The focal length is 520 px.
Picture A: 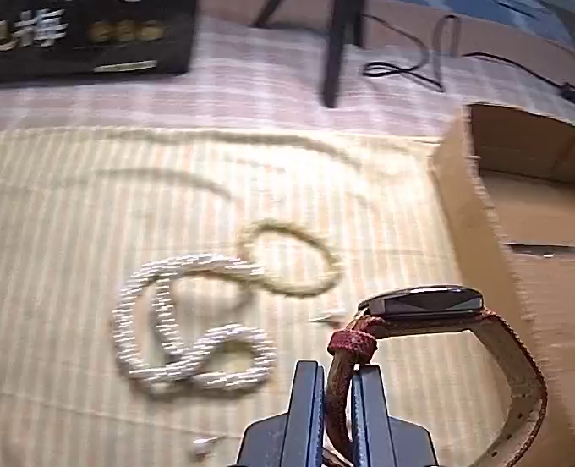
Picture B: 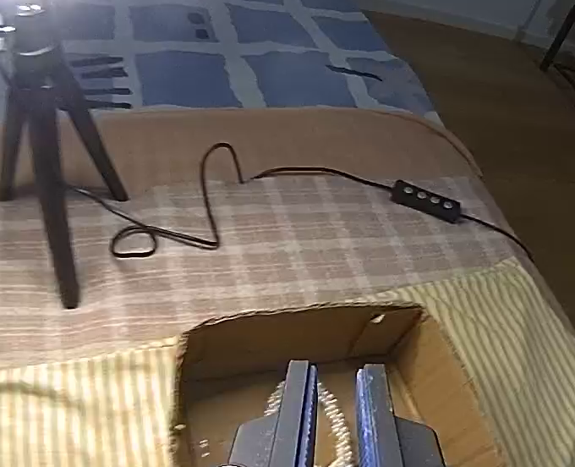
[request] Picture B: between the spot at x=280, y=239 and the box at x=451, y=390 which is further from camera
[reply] The spot at x=280, y=239
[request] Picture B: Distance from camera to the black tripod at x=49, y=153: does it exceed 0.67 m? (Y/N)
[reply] N
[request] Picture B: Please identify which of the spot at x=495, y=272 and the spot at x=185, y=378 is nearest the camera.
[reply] The spot at x=185, y=378
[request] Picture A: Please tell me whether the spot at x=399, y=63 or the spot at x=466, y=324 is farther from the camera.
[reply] The spot at x=399, y=63
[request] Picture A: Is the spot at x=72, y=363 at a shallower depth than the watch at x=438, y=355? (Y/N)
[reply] Y
